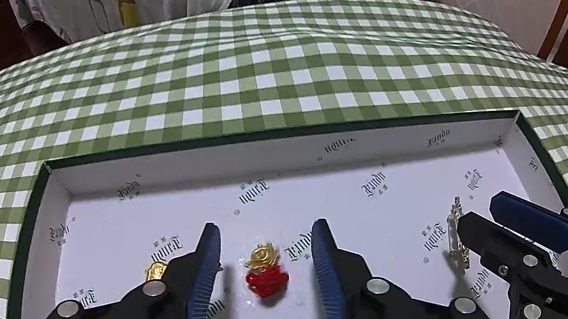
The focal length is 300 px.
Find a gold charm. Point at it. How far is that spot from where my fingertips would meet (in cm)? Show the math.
Where the fingertips would meet: at (265, 234), depth ≈ 13.1 cm
Gold charm: at (263, 257), depth ≈ 13.5 cm
Ahead = object depth − fingertip depth = 13.5 − 13.1 = 0.4 cm
Right of the fingertips ≈ -0.1 cm
Down from the fingertips ≈ 1.3 cm
Straight-line distance = √(ahead² + right² + down²) = √(0.4² + (-0.1)² + 1.3²) = 1.4 cm
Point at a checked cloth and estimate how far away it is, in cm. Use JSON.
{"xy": [331, 58], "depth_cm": 23.7}
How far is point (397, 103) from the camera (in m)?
0.22
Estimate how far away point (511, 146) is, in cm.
17.2
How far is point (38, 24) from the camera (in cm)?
140.0
